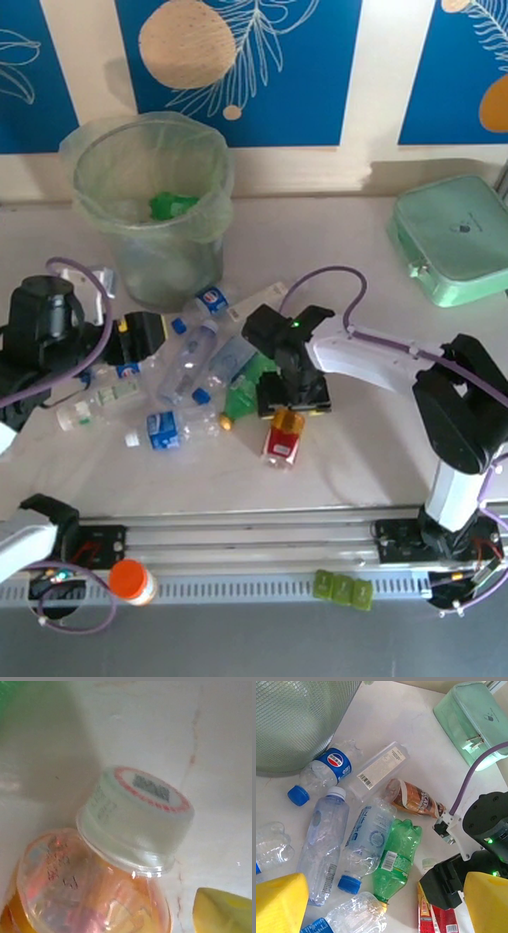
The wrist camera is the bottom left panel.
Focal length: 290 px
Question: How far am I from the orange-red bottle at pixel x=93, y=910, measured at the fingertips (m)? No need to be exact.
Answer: The orange-red bottle at pixel x=93, y=910 is 0.01m away.

